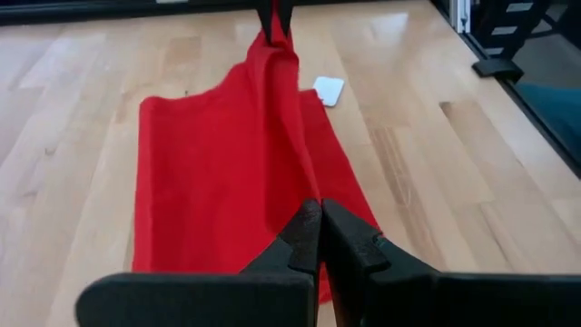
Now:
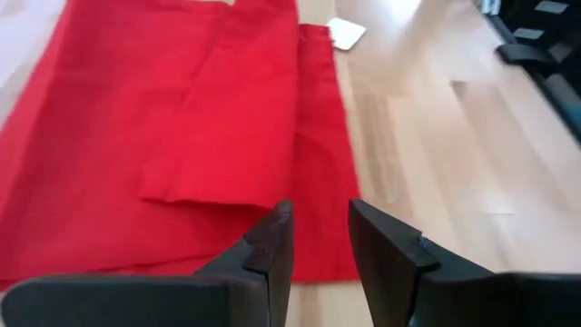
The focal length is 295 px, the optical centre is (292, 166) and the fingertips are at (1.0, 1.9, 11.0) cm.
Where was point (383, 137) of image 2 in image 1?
[395, 160]
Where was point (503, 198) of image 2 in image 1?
[488, 189]
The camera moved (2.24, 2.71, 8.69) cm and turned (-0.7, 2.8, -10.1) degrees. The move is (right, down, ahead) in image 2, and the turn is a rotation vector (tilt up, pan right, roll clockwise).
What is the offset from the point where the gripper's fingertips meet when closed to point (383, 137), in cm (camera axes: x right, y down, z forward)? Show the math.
Match in image 1: (395, 160)
Lens distortion: small
With the camera's turn undone = (395, 160) rotated by (0.7, -2.8, 10.1) degrees = (379, 173)
Parallax in y = 173 − 137 = 36 px
Pixels from centre = 173 − 166 = 7 px
Depth = (focal length × move down − pixels from centre × move ahead) ÷ parallax = (295 × 2.71 − 7 × 8.69) ÷ 36 = (799.45 − 60.83) ÷ 36 = 738.62 ÷ 36 = 20.5 cm
Right of the camera = (x − centre x) × depth ÷ focal length = (383 − 292) × 20.5 ÷ 295 = 6.3 cm
Down from the camera = (y − centre y) × depth ÷ focal length = (137 − 166) × 20.5 ÷ 295 = -2.0 cm
From the fingertips = (right, down, depth) − fingertips = (6.3, -2.0, 20.5) − (1.0, 1.9, 11.0) = (5.3, -3.9, 9.5) cm
Between the fingers? no
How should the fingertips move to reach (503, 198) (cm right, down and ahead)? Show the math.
Match in image 1: (488, 189)
Lens distortion: small
With the camera's turn undone = (488, 189) rotated by (0.7, -2.8, 10.1) degrees = (461, 216)
Parallax in x = 461 − 503 = -42 px
Pixels from centre = 461 − 292 = 169 px
Depth = (focal length × move right − pixels from centre × move ahead) ÷ parallax = (295 × 2.24 − 169 × 8.69) ÷ (-42) = (660.8 − 1468.61) ÷ (-42) = -807.81 ÷ (-42) = 19.2 cm
Right of the camera ≈ 13.9 cm
Down from the camera ≈ 2.1 cm
From the fingertips = (right, down, depth) − fingertips = (13.9, 2.1, 19.2) − (1.0, 1.9, 11.0) = (12.9, 0.2, 8.2) cm
Between the fingers? no
